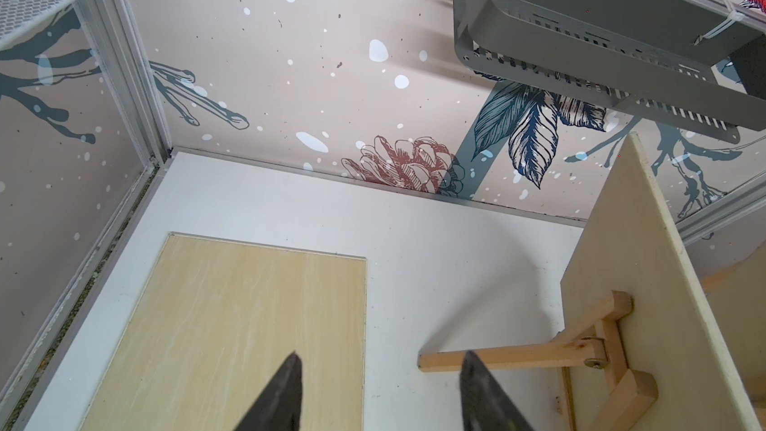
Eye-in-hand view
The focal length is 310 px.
(1) how far left or right do the fingers have to go to be in line with the plywood sheet at [235, 305]
I need it in centimetres.
Solution: left 19.7
(2) Distance of the plywood sheet at [235, 305] from the lens? I need it in centimetres. Number only.
Solution: 41.7
